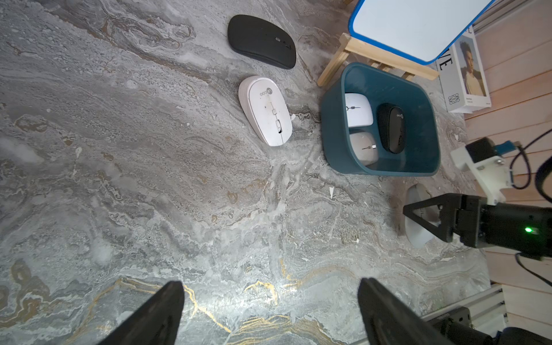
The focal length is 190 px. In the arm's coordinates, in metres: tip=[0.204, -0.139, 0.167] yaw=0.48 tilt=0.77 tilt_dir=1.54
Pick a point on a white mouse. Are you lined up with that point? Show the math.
White mouse: at (358, 110)
Going straight down, the gripper lands at: (216, 243)
Gap right in the picture ≈ 0.221 m
Gap up in the picture ≈ 0.196 m
Picture right, in the arm's axes = (cos(yaw), sin(yaw)) = (cos(0.48), sin(0.48)) = (0.887, 0.462)
Picture up, in the arm's axes = (-sin(yaw), cos(yaw)) = (-0.462, 0.887)
Move = gap right × picture right + gap up × picture up = 0.221 × (0.887, 0.462) + 0.196 × (-0.462, 0.887) = (0.105, 0.276) m
Target = tip + move = (0.204, -0.139) + (0.105, 0.276) = (0.309, 0.137) m
Length of the move = √(0.105² + 0.276²) = 0.295 m
Lined up (within 0.02 m)? 0.295 ≥ 0.02, so no
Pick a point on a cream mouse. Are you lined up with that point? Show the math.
Cream mouse: at (364, 147)
Going straight down, the gripper lands at: (216, 243)
Gap right in the picture ≈ 0.234 m
Gap up in the picture ≈ 0.136 m
Picture right, in the arm's axes = (cos(yaw), sin(yaw)) = (cos(0.48), sin(0.48)) = (0.887, 0.462)
Picture up, in the arm's axes = (-sin(yaw), cos(yaw)) = (-0.462, 0.887)
Move = gap right × picture right + gap up × picture up = 0.234 × (0.887, 0.462) + 0.136 × (-0.462, 0.887) = (0.145, 0.229) m
Target = tip + move = (0.204, -0.139) + (0.145, 0.229) = (0.349, 0.090) m
Length of the move = √(0.145² + 0.229²) = 0.271 m
Lined up (within 0.02 m)? 0.271 ≥ 0.02, so no
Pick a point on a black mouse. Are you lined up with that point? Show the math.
Black mouse: at (391, 128)
Going straight down, the gripper lands at: (216, 243)
Gap right in the picture ≈ 0.316 m
Gap up in the picture ≈ 0.184 m
Picture right, in the arm's axes = (cos(yaw), sin(yaw)) = (cos(0.48), sin(0.48)) = (0.887, 0.462)
Picture up, in the arm's axes = (-sin(yaw), cos(yaw)) = (-0.462, 0.887)
Move = gap right × picture right + gap up × picture up = 0.316 × (0.887, 0.462) + 0.184 × (-0.462, 0.887) = (0.195, 0.309) m
Target = tip + move = (0.204, -0.139) + (0.195, 0.309) = (0.399, 0.170) m
Length of the move = √(0.195² + 0.309²) = 0.365 m
Lined up (within 0.02 m)? 0.365 ≥ 0.02, so no
